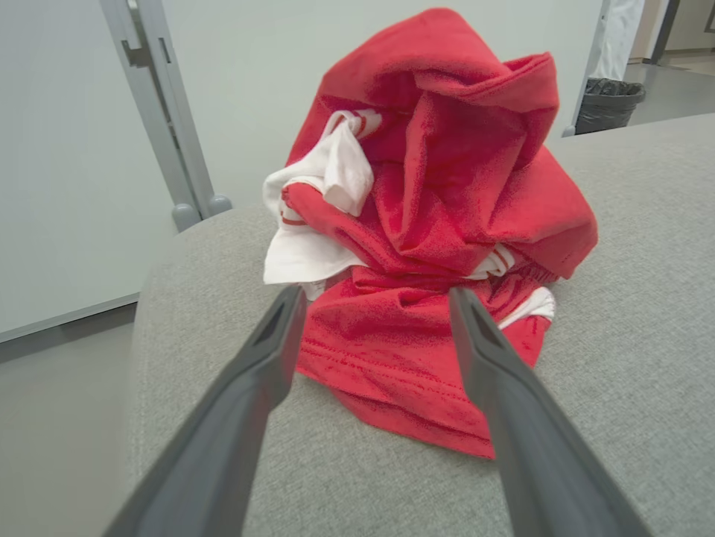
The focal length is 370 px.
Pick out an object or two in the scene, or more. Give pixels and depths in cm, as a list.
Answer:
- clothing [430, 224]: 17.1 cm
- seat [669, 298]: 22.6 cm

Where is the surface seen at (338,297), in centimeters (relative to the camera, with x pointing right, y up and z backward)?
(-1.0, -1.5, -18.6)

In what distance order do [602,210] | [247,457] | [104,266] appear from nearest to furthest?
[247,457]
[602,210]
[104,266]

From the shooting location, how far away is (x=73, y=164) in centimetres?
57.1

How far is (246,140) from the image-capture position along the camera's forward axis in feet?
2.171

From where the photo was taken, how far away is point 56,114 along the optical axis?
0.531 meters

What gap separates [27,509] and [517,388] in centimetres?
69.7

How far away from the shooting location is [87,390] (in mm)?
629

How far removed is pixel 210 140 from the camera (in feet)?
2.086

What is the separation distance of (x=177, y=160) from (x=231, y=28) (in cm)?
23.1

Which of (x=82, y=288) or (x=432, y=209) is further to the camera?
(x=82, y=288)

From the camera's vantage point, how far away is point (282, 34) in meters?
0.598

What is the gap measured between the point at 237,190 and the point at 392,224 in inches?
23.28

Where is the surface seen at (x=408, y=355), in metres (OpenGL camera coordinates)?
(0.024, -0.040, -0.168)

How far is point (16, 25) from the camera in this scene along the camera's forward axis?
1.516ft

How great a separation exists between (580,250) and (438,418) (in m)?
0.123

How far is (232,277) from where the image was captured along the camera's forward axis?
0.955ft

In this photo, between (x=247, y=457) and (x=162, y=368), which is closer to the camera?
(x=247, y=457)
